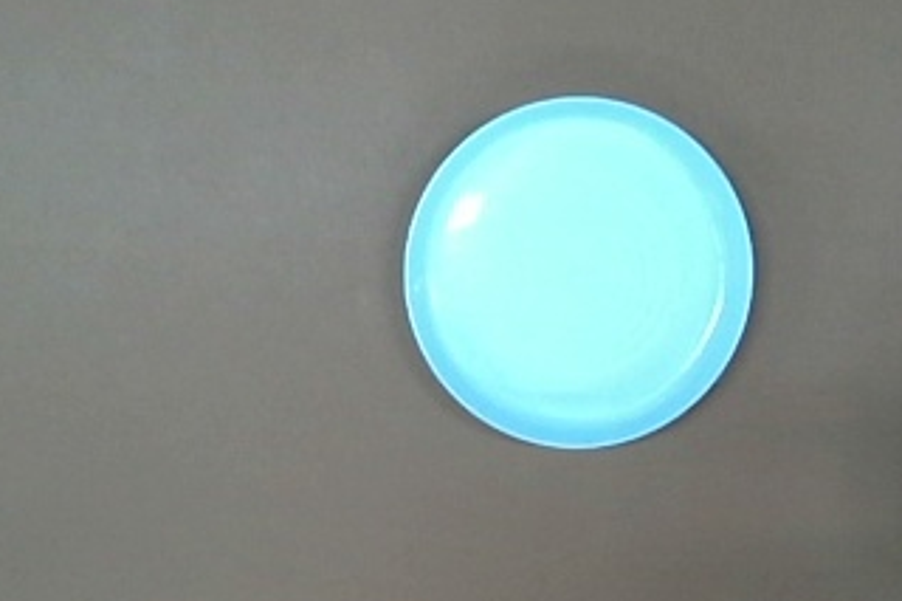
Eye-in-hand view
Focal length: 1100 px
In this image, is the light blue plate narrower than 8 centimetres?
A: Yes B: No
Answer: B
